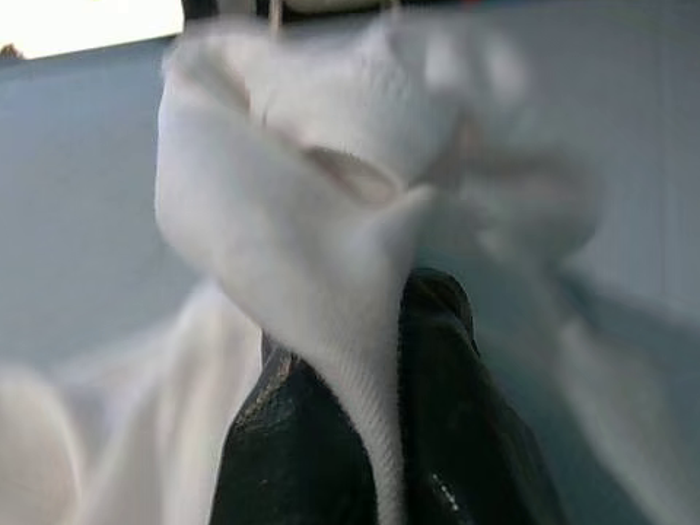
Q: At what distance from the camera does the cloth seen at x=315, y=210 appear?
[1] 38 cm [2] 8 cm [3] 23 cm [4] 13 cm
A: 2
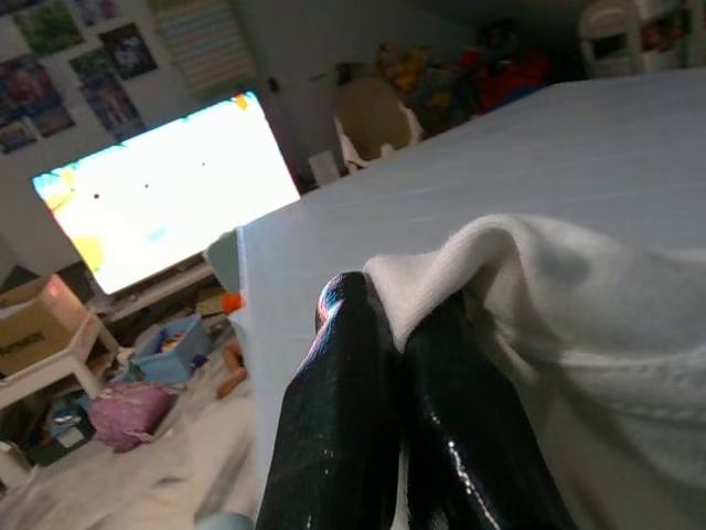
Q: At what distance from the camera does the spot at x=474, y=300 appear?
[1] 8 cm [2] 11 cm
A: 1
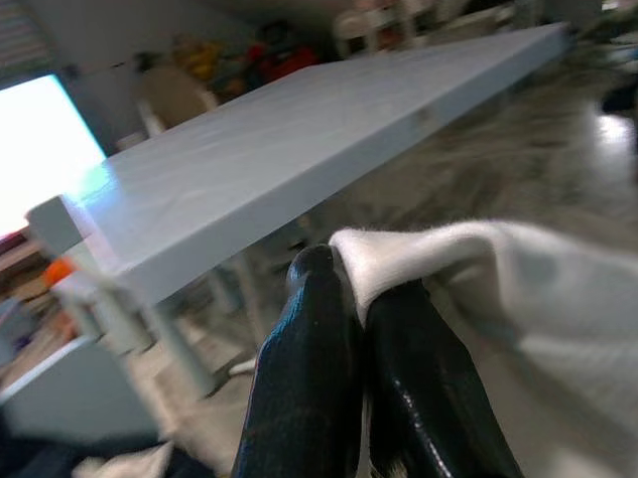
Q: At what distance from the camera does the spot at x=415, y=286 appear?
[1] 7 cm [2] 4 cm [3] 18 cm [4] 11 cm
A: 1
